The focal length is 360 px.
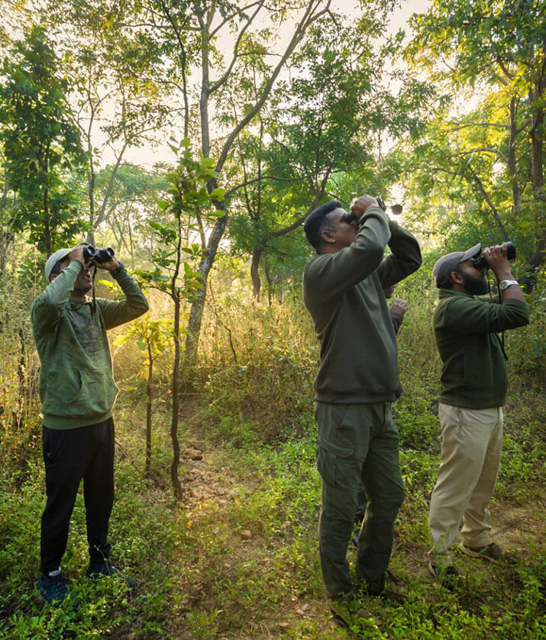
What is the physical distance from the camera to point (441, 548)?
2098 mm

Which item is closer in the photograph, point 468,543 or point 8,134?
point 468,543

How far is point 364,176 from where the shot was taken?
25.1ft

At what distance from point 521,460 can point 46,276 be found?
4.25 meters

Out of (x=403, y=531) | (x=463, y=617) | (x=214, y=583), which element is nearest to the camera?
(x=463, y=617)

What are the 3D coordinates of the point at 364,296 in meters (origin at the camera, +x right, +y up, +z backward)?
(0.49, 0.12, -1.92)

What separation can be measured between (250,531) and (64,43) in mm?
7646

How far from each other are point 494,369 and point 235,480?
2331mm

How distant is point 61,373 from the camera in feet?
6.33

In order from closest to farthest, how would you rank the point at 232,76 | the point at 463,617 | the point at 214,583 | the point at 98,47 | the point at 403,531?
the point at 463,617, the point at 214,583, the point at 403,531, the point at 98,47, the point at 232,76

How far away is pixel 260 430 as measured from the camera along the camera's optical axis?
4.11 m

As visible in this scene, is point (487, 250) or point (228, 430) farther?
point (228, 430)

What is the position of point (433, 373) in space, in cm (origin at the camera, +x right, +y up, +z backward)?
(224, -75, -502)

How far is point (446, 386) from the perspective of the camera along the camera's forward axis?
7.43 ft

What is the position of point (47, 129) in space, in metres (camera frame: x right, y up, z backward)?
(-2.33, 1.97, -3.71)

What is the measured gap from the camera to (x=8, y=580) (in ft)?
6.68

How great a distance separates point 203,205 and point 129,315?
0.95 metres

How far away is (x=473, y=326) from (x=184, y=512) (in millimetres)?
2369

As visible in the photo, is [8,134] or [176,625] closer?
[176,625]

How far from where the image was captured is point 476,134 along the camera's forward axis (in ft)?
29.3

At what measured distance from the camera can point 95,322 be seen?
2182 millimetres

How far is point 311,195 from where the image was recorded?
26.0 feet

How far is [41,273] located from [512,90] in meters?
7.02
